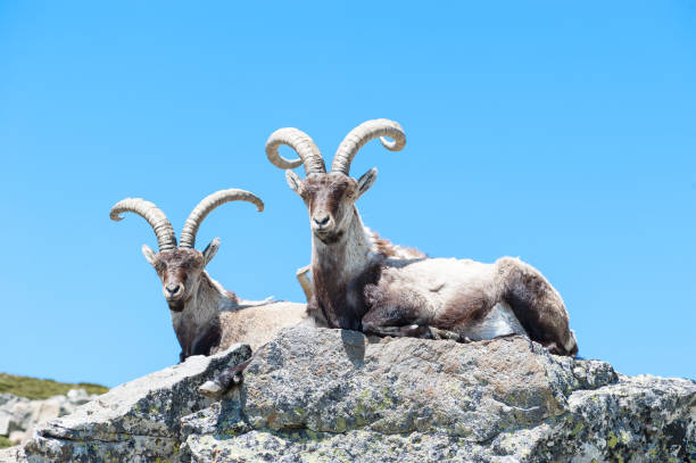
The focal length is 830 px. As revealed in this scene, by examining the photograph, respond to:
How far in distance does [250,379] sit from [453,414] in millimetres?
2001

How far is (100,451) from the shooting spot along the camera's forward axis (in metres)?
8.55

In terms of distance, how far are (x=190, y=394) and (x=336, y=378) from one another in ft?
5.71

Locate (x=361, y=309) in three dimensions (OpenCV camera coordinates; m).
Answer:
(0.15, 0.92, 9.77)

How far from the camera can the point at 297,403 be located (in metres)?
7.88

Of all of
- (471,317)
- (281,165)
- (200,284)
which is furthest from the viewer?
(200,284)

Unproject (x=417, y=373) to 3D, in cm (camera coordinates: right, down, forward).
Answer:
(66, 134, 788)

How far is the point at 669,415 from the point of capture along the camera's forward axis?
7.82m

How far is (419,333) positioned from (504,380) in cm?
176

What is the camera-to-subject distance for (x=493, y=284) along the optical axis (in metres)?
10.0

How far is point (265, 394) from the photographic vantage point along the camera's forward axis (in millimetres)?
7973

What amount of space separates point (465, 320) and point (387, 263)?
1272 mm

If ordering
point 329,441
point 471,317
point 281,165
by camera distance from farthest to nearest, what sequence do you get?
point 281,165 > point 471,317 > point 329,441

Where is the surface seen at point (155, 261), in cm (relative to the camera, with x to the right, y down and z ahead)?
(-315, 48, 1362)

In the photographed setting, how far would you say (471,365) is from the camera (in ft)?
25.5

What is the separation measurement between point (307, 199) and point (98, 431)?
11.4 ft

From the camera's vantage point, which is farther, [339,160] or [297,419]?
[339,160]

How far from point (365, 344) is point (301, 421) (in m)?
1.01

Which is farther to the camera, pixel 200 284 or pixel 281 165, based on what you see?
pixel 200 284

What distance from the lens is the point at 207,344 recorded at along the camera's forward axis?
530 inches

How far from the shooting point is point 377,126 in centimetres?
1069

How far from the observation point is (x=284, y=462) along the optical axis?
753 cm

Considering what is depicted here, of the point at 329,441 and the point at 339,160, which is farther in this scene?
the point at 339,160
